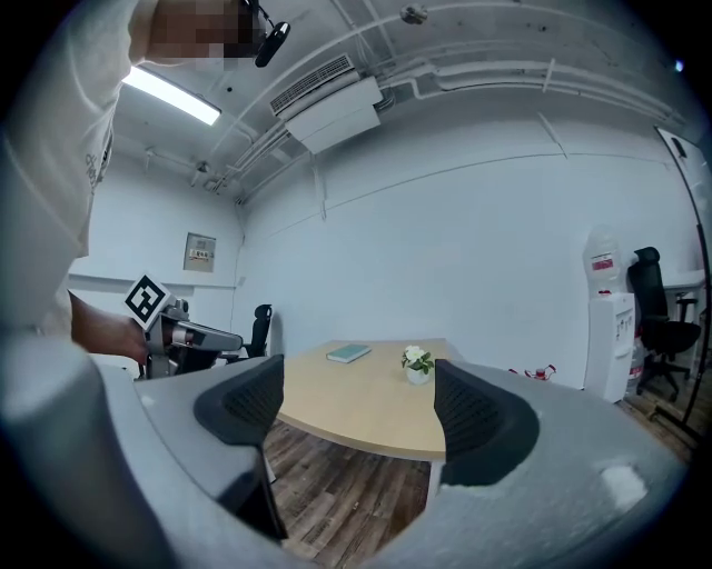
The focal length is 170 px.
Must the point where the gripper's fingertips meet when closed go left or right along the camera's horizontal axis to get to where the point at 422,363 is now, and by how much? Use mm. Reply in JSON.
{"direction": "right", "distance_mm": 240}

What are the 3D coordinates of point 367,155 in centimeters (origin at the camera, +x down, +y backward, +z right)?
(-135.3, -154.0, 11.7)

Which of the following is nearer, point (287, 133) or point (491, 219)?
point (491, 219)

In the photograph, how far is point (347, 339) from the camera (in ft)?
4.871

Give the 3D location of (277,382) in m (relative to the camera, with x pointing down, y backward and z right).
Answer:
(0.052, -0.075, -0.041)

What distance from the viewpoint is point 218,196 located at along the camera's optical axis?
2.071 metres

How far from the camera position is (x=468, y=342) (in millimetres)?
1039

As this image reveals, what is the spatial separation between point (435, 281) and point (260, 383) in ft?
4.235

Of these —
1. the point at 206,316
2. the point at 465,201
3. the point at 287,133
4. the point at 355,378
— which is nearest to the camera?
the point at 355,378

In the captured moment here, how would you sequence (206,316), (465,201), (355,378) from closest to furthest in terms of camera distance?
(355,378) → (465,201) → (206,316)

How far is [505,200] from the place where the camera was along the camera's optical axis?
3.158 feet

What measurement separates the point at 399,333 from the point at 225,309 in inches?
96.69

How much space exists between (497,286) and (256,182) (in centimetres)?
327.1

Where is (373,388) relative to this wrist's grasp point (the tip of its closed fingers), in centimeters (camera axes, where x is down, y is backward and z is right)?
(35.2, -46.8, 7.0)

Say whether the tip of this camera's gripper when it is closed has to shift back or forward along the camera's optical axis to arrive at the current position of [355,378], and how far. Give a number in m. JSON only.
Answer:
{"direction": "forward", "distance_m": 0.574}

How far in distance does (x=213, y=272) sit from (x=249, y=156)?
1.688 m

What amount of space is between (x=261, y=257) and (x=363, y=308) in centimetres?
167.6

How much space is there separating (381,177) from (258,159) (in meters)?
1.645

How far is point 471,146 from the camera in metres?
1.075

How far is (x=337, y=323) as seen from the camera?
1.546 metres

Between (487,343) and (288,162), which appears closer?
(487,343)

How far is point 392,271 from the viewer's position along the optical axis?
4.416 feet

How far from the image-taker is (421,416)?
0.371 m

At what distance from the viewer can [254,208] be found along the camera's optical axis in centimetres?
241.7

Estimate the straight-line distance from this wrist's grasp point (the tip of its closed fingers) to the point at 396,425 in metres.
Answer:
0.419

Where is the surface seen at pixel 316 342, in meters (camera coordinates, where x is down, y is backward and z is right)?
(0.626, -1.645, -0.412)

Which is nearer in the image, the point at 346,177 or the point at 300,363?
the point at 300,363
